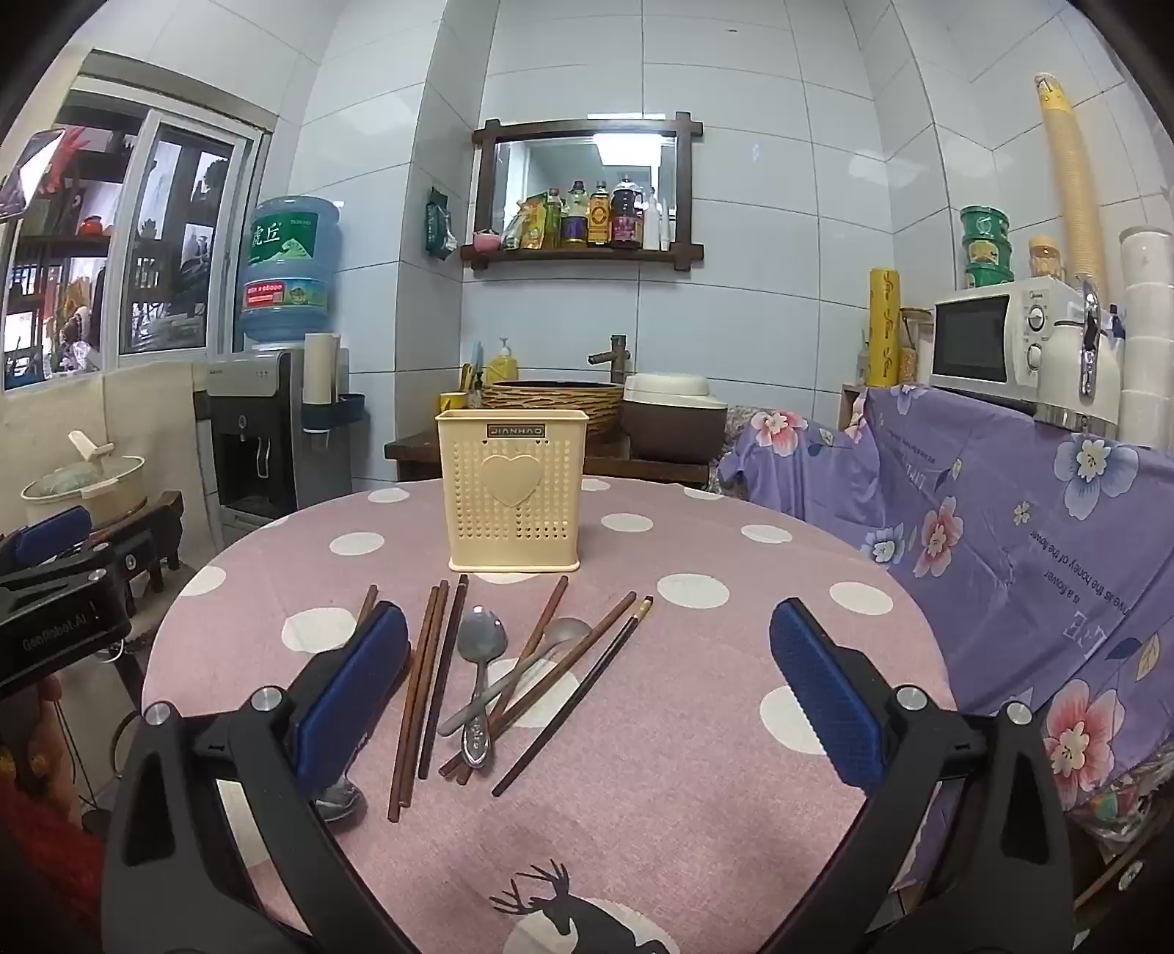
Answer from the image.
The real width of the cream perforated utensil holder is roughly 13.2 cm.
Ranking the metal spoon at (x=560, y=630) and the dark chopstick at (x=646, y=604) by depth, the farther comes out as the dark chopstick.
